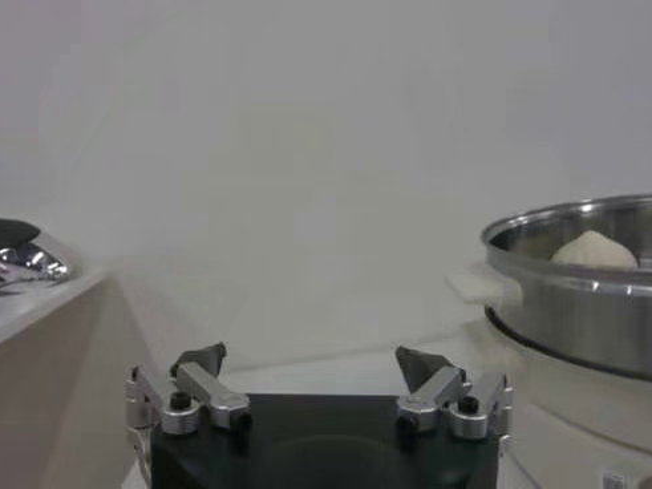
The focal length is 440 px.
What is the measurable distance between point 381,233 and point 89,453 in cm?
64.9

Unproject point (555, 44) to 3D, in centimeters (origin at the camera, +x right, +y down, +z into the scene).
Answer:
(33.2, -29.0, 65.5)

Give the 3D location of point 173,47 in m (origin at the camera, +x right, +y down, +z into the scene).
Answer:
(-0.223, -0.286, 0.619)

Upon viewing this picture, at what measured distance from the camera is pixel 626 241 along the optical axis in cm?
47.8

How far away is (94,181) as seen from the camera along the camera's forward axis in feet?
2.12

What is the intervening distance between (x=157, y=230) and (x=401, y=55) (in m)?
0.45

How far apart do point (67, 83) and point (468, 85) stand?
0.59 m

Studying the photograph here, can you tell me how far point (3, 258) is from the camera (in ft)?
1.91

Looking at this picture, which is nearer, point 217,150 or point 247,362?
point 217,150

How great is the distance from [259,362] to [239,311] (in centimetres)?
9.3

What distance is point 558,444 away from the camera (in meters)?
0.37

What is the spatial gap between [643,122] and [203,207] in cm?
66.5

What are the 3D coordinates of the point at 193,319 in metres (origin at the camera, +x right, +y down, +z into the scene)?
(-0.219, 0.123, 0.703)

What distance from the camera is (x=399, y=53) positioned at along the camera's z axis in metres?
0.64

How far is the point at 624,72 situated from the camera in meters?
0.66

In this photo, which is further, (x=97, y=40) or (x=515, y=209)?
(x=515, y=209)

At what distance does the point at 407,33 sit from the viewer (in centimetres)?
64.1

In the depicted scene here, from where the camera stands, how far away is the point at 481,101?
663 millimetres

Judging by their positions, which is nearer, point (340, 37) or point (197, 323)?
point (340, 37)

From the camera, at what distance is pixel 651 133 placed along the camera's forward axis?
2.199 feet

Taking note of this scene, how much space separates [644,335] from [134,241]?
63.5 cm
